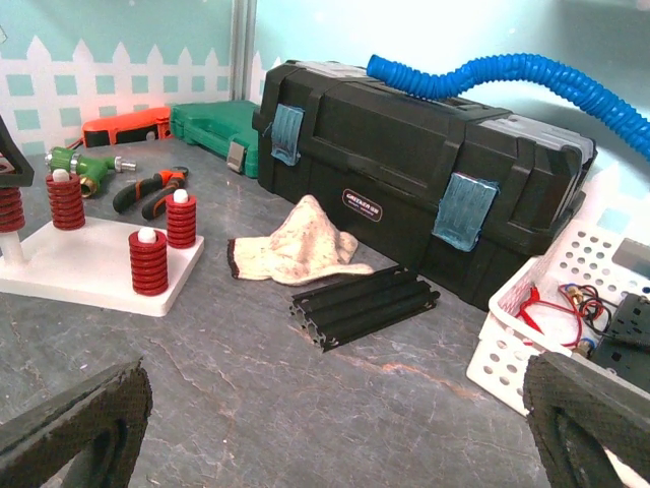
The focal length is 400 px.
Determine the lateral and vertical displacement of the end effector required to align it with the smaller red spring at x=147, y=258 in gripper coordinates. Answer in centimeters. 14.9 left / 8.5 down
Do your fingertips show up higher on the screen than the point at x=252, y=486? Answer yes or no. Yes.
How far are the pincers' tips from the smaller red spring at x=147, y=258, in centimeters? 27.1
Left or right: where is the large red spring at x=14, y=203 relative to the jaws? left
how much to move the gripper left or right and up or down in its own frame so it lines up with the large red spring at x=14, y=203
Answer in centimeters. 25.0 left / 4.0 down
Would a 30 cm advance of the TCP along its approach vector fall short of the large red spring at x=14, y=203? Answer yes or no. No.
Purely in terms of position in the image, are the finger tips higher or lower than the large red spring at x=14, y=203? Lower.
